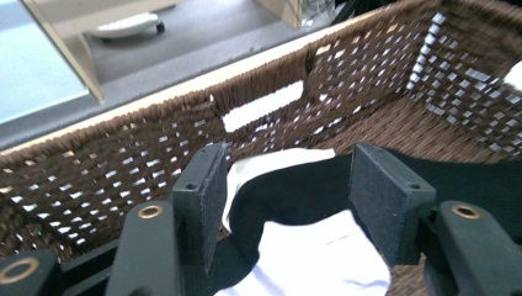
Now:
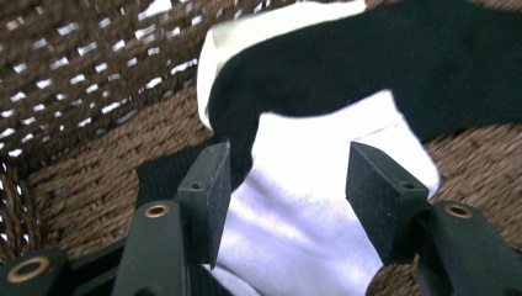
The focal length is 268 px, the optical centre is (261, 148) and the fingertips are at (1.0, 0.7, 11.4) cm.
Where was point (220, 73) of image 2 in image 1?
[239, 191]
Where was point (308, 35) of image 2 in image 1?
[298, 170]
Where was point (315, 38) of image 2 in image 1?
[303, 172]
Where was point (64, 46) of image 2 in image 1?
[124, 173]
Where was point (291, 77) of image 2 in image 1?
[286, 197]
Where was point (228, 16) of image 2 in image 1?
[246, 155]
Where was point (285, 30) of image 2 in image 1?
[283, 166]
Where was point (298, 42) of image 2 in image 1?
[291, 174]
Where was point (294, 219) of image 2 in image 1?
out of view
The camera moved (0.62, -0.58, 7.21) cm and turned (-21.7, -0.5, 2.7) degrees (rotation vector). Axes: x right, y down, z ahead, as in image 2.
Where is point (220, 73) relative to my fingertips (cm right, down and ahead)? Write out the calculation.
Match in image 1: (239, 191)
Lens distortion: small
Corrected for the turn = (239, 191) rotated by (21.7, 0.5, -2.7) degrees = (241, 89)
Shift in x = 241 - 220 = 21 px
Pixels from centre = 241 - 261 = -20 px
Depth = (focal length × move right - pixels from centre × move ahead) / shift = (268 × 0.62 - (-20) × 7.21) / 21 = (166.16 - (-144.2)) / 21 = 310.36 / 21 = 14.8 cm
Right of the camera = (x - centre x) × depth / focal length = (220 - 261) × 14.8 / 268 = -2.3 cm
Down from the camera = (y - centre y) × depth / focal length = (73 - 148) × 14.8 / 268 = -4.1 cm
Offset = (right, down, depth) - fingertips = (-2.3, -4.1, 14.8) - (1.0, 0.7, 11.4) = (-3.3, -4.8, 3.4) cm
If I closed now, would that point be between the fingertips? no
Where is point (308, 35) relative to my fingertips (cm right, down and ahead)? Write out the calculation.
Match in image 1: (298, 170)
Lens distortion: small
Corrected for the turn = (298, 170) rotated by (21.7, 0.5, -2.7) degrees = (301, 64)
Shift in y = 64 - 35 = 29 px
Pixels from centre = 64 - 148 = -84 px
Depth = (focal length × move down - pixels from centre × move ahead) / shift = (268 × (-0.58) - (-84) × 7.21) / 29 = (-155.44 - (-605.64)) / 29 = 450.2 / 29 = 15.5 cm
Right of the camera = (x - centre x) × depth / focal length = (308 - 261) × 15.5 / 268 = 2.7 cm
Down from the camera = (y - centre y) × depth / focal length = (35 - 148) × 15.5 / 268 = -6.5 cm
Offset = (right, down, depth) - fingertips = (2.7, -6.5, 15.5) - (1.0, 0.7, 11.4) = (1.7, -7.2, 4.1) cm
If I closed now, would that point be between the fingertips? no
